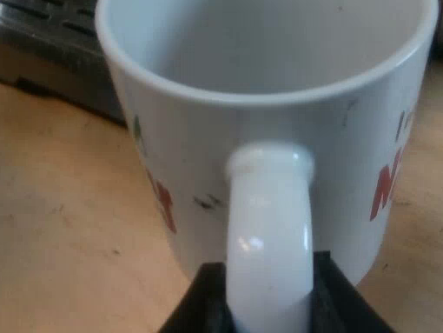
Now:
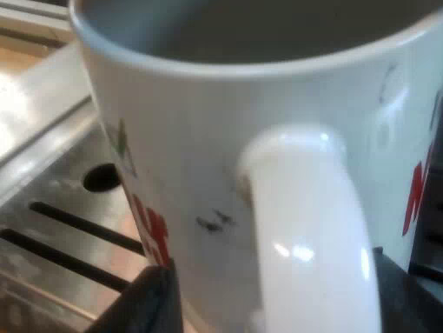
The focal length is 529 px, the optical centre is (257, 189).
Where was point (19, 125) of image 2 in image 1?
out of view
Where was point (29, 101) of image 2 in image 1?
out of view
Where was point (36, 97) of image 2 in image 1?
out of view
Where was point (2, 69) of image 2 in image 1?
out of view
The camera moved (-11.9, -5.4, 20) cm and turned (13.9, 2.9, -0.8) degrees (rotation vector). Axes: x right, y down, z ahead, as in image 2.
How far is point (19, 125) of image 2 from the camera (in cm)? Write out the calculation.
In image 1: out of view, so can't triangulate
Depth ≈ 26.1 cm
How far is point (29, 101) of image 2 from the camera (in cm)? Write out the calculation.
In image 1: out of view, so can't triangulate
Depth ≈ 27.9 cm
